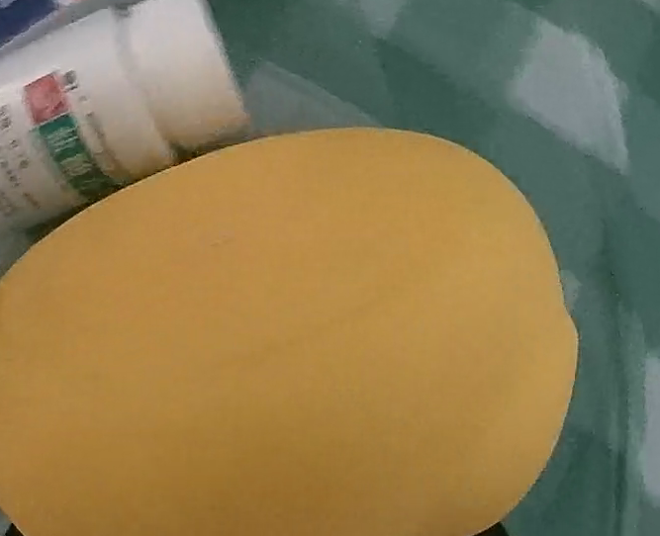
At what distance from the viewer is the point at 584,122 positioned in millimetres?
142

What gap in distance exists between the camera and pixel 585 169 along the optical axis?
140 mm

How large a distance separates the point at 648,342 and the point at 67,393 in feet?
0.415

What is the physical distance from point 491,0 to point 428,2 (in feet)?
0.056

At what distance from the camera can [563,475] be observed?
129 mm

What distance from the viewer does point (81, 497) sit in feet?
0.234

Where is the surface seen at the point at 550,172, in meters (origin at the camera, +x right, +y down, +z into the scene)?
(0.054, -0.024, 0.141)

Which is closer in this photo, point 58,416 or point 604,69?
point 58,416

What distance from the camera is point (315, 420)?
0.075 metres

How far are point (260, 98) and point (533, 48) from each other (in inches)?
2.85

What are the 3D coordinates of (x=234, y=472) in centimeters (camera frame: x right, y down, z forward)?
(-1.2, 2.6, 7.4)

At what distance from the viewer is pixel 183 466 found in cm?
7.2

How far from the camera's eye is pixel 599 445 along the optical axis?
0.424 feet

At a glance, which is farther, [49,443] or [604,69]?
[604,69]

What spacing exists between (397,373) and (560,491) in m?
0.078

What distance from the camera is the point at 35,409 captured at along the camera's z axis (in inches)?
2.85

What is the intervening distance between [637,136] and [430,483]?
10.8cm

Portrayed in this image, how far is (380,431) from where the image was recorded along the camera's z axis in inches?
3.05

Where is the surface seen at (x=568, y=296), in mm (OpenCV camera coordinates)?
(56, 6, 136)

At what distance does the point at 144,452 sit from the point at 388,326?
35mm

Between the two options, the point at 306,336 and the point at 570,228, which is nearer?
the point at 306,336
